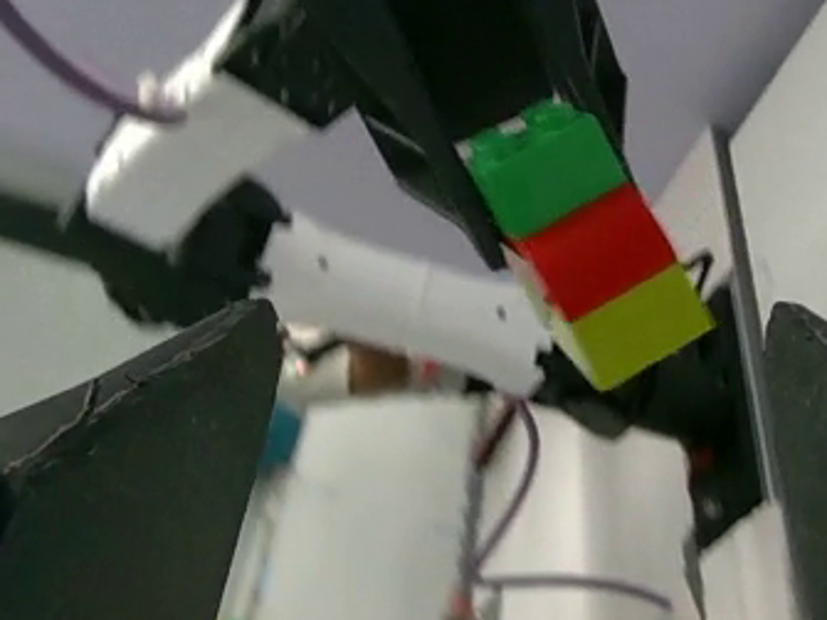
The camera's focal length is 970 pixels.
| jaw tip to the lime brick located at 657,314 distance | 3.3 inches |
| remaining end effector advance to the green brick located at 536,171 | 2.8 inches |
